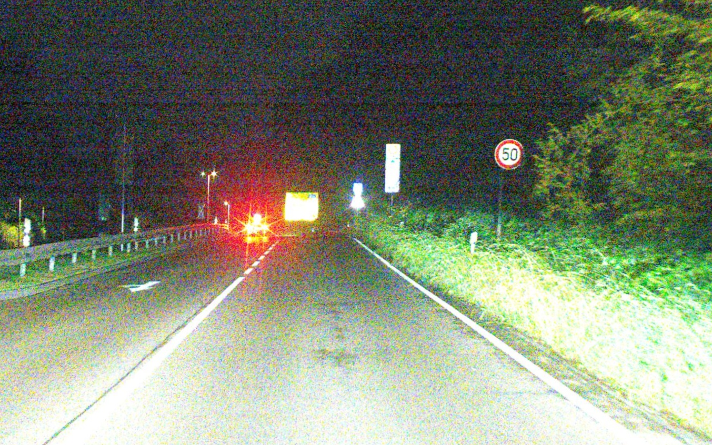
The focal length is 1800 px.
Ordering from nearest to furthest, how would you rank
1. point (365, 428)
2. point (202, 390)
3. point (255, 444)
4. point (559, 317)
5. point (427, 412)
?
point (255, 444) → point (365, 428) → point (427, 412) → point (202, 390) → point (559, 317)

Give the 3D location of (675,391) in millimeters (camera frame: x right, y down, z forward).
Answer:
(2386, 1252, 13470)

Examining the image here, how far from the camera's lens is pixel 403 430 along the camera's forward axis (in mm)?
12503

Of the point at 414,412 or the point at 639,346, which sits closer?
the point at 414,412

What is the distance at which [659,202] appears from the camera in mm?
20221

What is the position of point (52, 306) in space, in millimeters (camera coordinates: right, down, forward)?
(-4675, 1293, 27770)

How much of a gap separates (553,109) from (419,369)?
21904mm

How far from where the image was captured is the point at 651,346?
50.7 ft

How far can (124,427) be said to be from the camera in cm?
1242

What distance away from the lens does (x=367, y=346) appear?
778 inches

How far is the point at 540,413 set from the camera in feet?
44.0

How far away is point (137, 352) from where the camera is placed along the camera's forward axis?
18804 millimetres

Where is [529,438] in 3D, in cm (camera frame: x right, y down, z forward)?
(115, 143, 1196)

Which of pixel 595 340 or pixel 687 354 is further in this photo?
pixel 595 340

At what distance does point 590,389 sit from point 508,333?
6266 mm

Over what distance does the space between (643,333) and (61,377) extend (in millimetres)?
5192

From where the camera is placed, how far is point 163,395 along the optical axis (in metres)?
14.5

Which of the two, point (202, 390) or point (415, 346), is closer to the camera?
point (202, 390)

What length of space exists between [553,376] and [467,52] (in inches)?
2054

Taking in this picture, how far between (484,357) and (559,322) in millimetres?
1626

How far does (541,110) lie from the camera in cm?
3926

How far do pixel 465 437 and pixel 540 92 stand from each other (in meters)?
28.2

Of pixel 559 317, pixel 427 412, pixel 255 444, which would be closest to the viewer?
pixel 255 444
